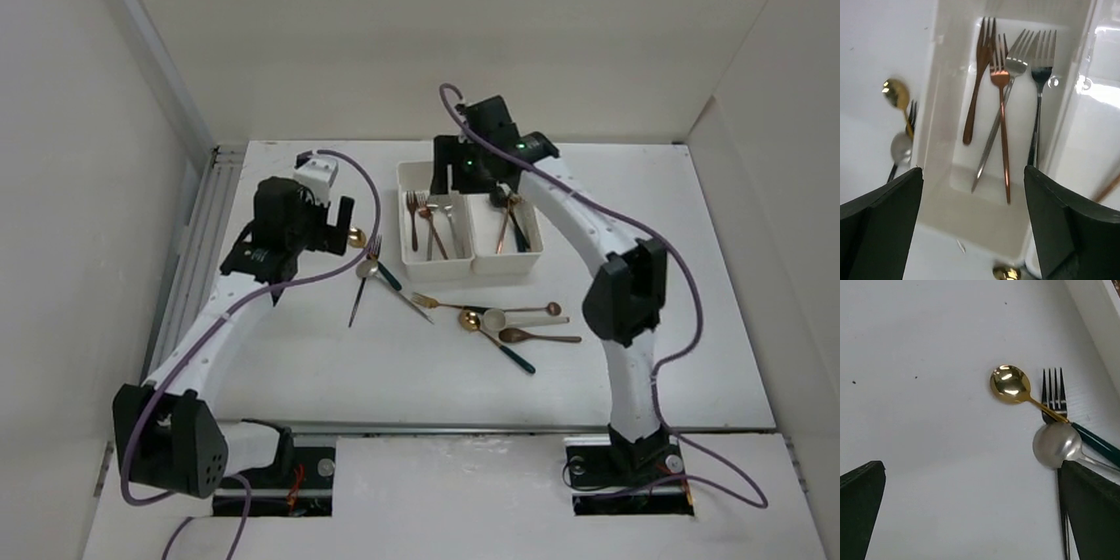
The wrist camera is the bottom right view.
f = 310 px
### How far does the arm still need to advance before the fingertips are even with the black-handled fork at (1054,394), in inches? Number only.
6.5

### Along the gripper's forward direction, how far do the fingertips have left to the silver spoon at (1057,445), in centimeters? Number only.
10.9

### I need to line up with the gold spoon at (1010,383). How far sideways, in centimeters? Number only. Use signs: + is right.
3.7

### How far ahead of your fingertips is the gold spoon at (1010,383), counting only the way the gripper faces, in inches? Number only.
6.6

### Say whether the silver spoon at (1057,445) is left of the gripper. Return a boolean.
false

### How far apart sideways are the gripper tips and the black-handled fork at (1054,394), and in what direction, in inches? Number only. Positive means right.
3.4

